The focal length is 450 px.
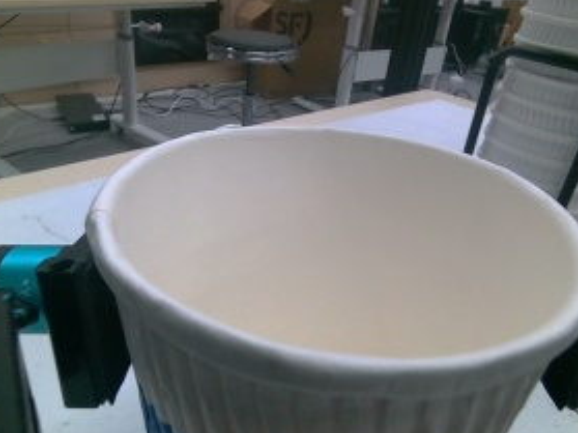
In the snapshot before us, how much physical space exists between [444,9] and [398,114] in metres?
2.41

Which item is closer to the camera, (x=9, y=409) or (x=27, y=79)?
(x=9, y=409)

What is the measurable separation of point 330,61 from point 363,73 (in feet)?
1.52

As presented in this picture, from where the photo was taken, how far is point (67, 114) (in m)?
2.01

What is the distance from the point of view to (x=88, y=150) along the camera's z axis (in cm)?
185.6

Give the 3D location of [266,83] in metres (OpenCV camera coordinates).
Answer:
(-0.134, -0.774, 2.612)

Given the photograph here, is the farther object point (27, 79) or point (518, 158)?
point (27, 79)

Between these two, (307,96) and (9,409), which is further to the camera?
(307,96)

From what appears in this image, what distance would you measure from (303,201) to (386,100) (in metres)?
0.55

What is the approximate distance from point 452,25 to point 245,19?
6.517ft

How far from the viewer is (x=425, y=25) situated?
1.33m

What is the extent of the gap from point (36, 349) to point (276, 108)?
2.40m

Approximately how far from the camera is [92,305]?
0.234ft

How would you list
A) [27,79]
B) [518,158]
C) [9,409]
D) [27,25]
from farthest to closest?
[27,25]
[27,79]
[518,158]
[9,409]

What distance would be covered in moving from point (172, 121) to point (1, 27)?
2.591 ft

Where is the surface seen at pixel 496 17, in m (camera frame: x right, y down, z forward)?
(1.766, -1.697, 3.827)

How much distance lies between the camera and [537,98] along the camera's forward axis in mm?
252

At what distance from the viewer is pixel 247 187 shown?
3.73 inches

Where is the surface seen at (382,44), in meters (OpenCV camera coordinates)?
(0.489, -0.904, 2.356)

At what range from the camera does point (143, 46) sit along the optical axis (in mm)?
2479

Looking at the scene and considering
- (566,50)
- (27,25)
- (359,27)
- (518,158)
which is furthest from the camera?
(359,27)

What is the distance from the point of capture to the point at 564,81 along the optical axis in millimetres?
240

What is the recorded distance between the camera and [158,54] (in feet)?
8.35
